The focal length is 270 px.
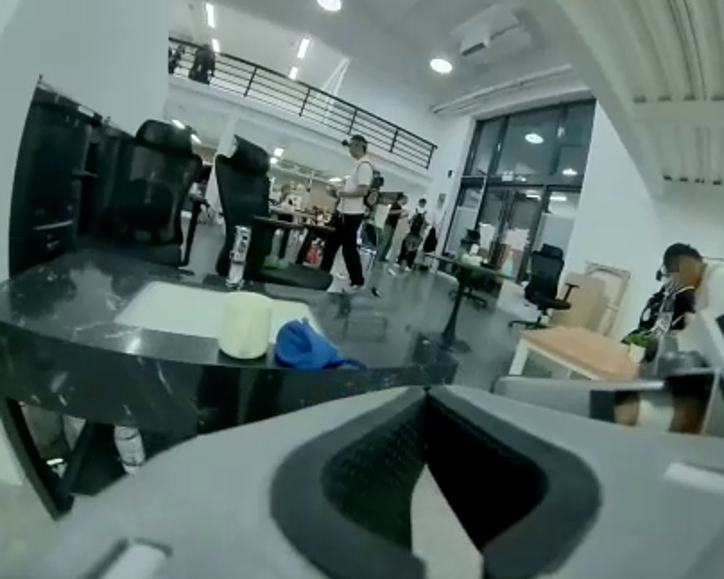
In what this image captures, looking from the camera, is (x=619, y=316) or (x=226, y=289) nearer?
(x=226, y=289)

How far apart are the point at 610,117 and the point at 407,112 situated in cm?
589.7

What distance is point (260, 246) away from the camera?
4.212 feet

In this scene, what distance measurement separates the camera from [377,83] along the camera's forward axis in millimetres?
5752

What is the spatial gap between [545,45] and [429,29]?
2.468 metres

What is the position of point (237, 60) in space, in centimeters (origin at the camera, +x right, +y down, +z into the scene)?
(-299.3, -479.2, 464.3)

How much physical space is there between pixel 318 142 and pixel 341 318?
6.112 m

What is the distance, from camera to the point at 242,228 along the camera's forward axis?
0.761 metres

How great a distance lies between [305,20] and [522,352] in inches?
290.24

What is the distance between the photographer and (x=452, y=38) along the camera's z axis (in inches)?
160.89

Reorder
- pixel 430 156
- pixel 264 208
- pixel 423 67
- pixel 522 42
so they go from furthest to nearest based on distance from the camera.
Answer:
pixel 430 156 → pixel 423 67 → pixel 522 42 → pixel 264 208

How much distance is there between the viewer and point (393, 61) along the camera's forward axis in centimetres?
534.9

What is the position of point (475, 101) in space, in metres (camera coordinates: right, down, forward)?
(2.625, -4.663, 5.296)

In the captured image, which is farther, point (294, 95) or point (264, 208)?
point (294, 95)

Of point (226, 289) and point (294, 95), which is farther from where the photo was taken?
point (294, 95)

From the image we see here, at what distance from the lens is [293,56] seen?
16.663ft

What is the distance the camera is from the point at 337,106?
18.762 ft

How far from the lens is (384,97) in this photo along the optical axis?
5952 mm

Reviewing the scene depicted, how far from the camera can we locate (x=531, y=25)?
114.66 inches

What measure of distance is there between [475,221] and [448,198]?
3.066 feet

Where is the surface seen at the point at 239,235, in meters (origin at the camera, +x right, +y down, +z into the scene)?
(-0.357, -0.147, 0.767)

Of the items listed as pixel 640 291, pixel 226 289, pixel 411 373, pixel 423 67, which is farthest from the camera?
pixel 423 67

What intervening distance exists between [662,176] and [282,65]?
307.26 inches
